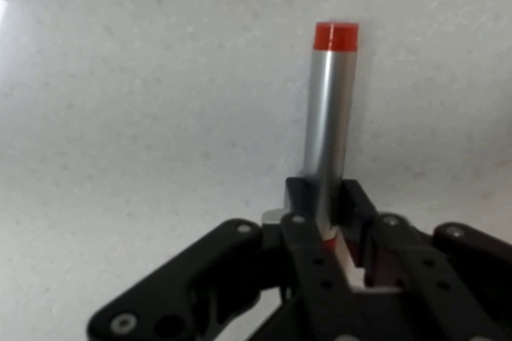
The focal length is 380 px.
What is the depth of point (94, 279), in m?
0.197
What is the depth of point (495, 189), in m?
0.178
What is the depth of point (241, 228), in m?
0.119
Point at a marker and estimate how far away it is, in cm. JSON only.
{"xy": [331, 108], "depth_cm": 15.2}
